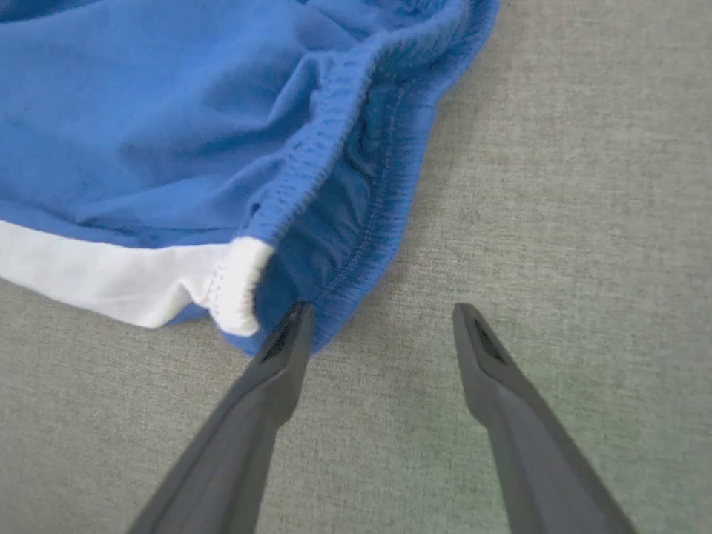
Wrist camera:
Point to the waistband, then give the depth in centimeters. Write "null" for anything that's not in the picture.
[315, 162], 9.9 cm

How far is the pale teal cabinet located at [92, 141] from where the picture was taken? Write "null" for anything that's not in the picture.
null

